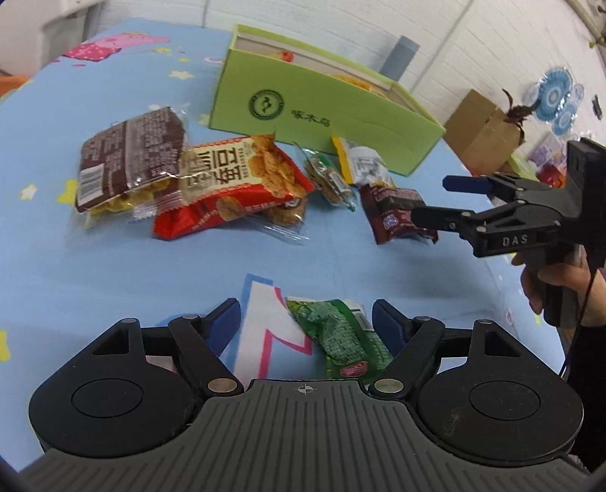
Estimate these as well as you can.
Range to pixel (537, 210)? roughly 7 in
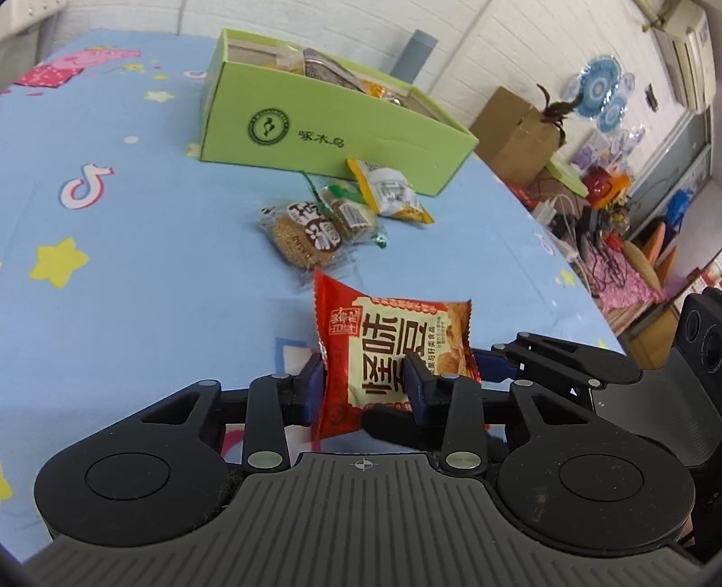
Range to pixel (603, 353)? roughly 7 in
